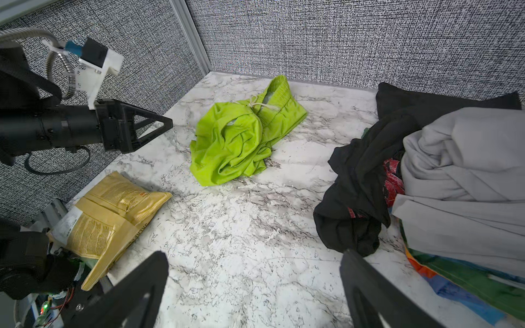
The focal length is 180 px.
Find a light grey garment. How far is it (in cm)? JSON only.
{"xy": [463, 158], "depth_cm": 21.4}
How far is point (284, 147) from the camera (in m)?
0.477
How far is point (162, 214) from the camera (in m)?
0.451
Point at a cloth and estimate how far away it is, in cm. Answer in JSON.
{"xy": [239, 129], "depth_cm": 42.7}
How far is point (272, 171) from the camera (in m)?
0.442
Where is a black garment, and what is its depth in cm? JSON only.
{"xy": [407, 110], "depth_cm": 34.4}
